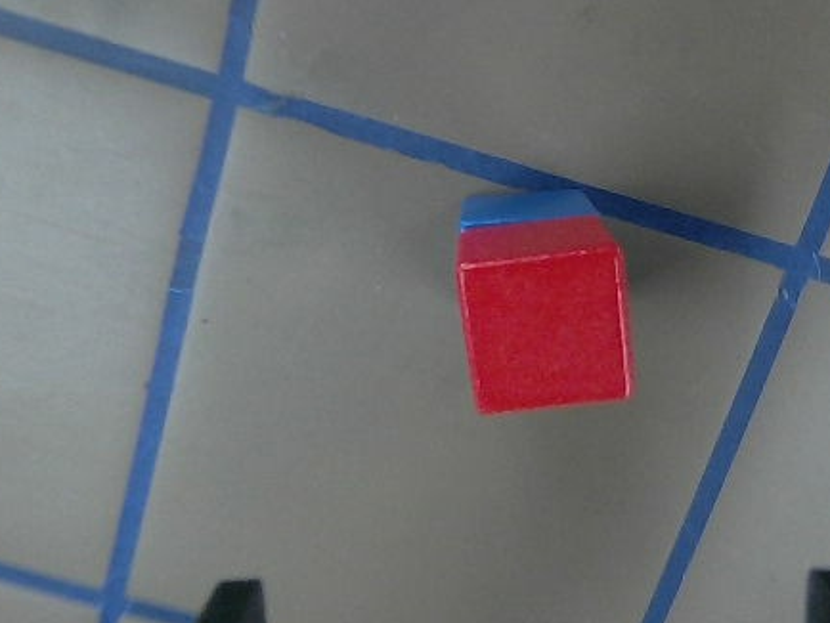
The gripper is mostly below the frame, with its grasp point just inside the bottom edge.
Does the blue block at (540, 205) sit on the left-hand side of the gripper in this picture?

no

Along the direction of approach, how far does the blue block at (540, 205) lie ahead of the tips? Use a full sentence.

The forward distance from the fingertips along the approach axis to the blue block at (540, 205) is 16.9cm.

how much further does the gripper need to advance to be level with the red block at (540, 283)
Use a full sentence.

Along where the gripper points, the separation between its tips and the red block at (540, 283) is 10.4cm.

